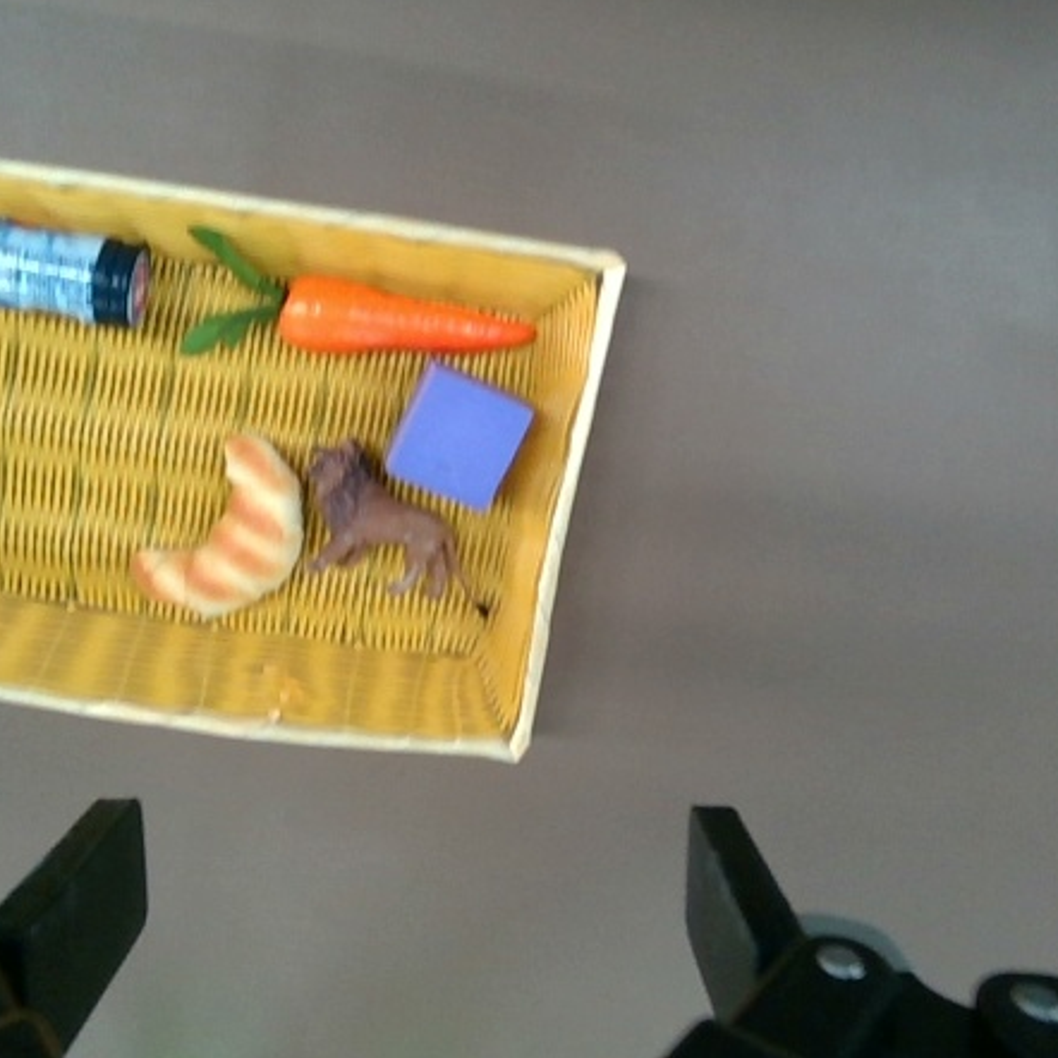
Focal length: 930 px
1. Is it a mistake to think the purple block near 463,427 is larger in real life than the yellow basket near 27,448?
yes
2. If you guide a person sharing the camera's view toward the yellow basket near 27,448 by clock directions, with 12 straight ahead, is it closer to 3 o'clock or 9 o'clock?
9 o'clock
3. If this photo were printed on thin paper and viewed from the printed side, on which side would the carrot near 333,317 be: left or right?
left
